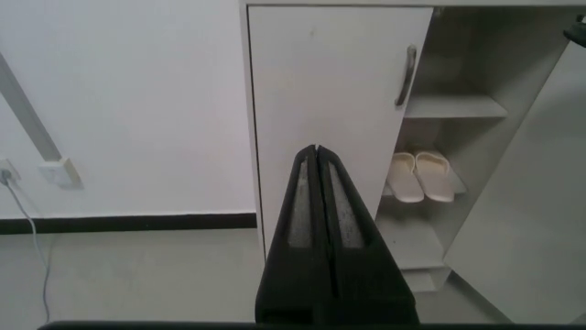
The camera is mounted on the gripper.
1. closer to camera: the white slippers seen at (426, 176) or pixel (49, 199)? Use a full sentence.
For the white slippers seen at (426, 176) versus pixel (49, 199), closer to the camera is the white slippers seen at (426, 176).
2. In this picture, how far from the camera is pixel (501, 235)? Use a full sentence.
The distance between the lens and pixel (501, 235) is 59.8cm.
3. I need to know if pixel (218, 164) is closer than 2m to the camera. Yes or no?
Yes
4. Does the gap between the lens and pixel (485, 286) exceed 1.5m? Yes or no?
No
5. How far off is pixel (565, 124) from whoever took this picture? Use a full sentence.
The depth of pixel (565, 124) is 45.5cm.
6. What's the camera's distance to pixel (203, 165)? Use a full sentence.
Pixel (203, 165) sits 82.6cm from the camera.
